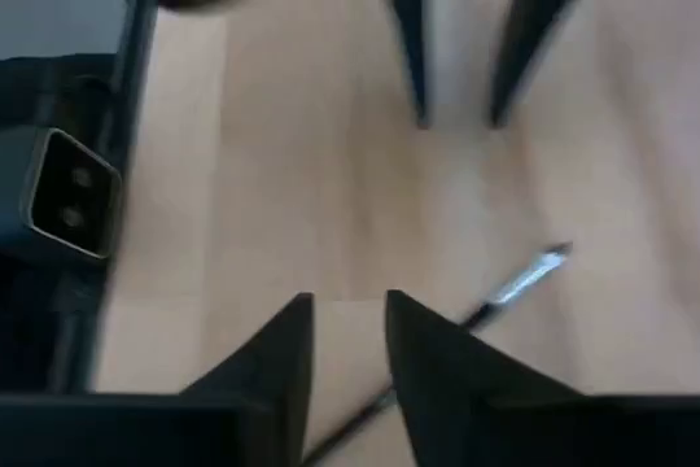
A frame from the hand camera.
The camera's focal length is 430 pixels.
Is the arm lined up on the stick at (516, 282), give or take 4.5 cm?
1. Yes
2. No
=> 2.
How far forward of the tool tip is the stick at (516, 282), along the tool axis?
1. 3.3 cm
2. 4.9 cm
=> 2.
